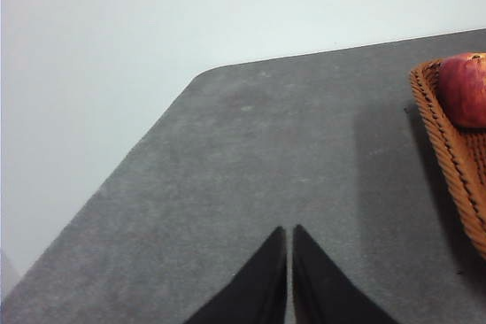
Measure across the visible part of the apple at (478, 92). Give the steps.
Physical size: about 6.7 cm
Edge pixels: (477, 53), (479, 127)
Size in the image = sqrt((479 - 477)^2 + (127 - 53)^2) = 74 px
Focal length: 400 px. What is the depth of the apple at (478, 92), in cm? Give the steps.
Depth = focal length * physical size / size in the image = 400 * 6.7 / 74 = 36.2 cm
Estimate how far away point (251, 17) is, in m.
0.702
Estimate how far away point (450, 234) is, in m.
0.292
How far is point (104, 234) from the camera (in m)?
0.364
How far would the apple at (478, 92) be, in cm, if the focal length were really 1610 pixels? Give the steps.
Depth = focal length * physical size / size in the image = 1610 * 6.7 / 74 = 145.8 cm
